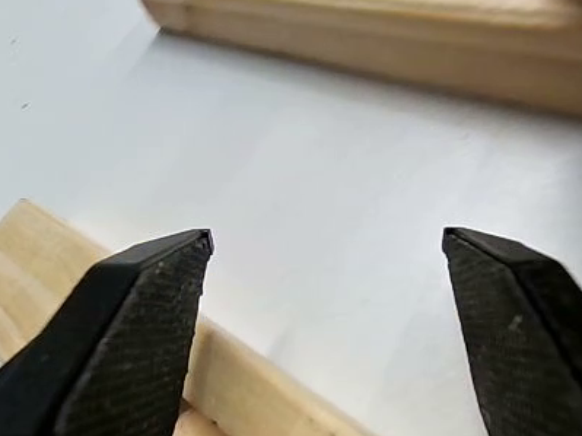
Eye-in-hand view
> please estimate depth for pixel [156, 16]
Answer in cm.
22.9 centimetres.
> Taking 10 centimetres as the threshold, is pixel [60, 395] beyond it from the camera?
No.
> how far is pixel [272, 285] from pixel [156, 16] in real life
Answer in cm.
16.8 centimetres.
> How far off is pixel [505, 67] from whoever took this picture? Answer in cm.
12.0 centimetres.
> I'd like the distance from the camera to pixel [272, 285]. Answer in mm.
135 millimetres.
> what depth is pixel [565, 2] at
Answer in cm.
10.2 centimetres.
